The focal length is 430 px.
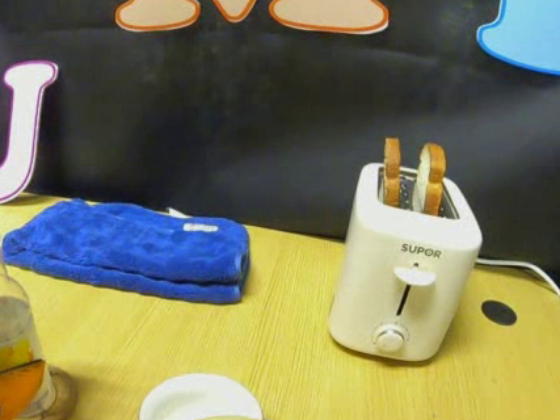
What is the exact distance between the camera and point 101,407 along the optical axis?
0.991 feet

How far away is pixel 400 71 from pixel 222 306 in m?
0.429

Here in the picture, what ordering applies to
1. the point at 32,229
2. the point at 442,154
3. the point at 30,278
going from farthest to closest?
1. the point at 32,229
2. the point at 30,278
3. the point at 442,154

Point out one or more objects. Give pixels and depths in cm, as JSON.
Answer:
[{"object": "white toaster", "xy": [404, 272], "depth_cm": 35.7}, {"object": "open white teacup", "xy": [201, 400], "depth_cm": 27.4}, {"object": "folded blue cloth", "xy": [129, 247], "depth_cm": 53.8}]

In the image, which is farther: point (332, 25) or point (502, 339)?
point (332, 25)

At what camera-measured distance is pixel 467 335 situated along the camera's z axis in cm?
46.0

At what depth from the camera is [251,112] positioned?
0.623 metres

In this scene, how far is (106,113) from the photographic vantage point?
660mm

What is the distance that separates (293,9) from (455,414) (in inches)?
23.13

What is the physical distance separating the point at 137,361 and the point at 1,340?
16.8 cm

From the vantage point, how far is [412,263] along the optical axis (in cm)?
36.0

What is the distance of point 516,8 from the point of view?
0.451 m

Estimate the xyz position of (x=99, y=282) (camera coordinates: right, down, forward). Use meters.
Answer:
(-0.223, 0.100, 0.479)

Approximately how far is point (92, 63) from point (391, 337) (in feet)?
2.091

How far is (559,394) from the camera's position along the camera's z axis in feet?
1.159

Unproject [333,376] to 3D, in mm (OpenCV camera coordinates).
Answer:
(57, 184, 384)

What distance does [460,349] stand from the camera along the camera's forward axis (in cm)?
43.4

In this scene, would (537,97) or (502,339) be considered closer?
(502,339)
